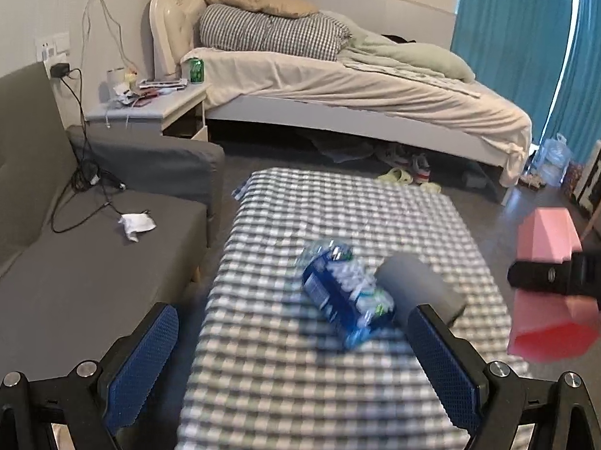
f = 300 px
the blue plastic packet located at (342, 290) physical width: 6.3 cm
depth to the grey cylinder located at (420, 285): 28.9 cm
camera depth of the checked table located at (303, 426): 22.7 cm
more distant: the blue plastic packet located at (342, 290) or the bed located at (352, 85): the bed
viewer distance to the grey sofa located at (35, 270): 53.8 cm
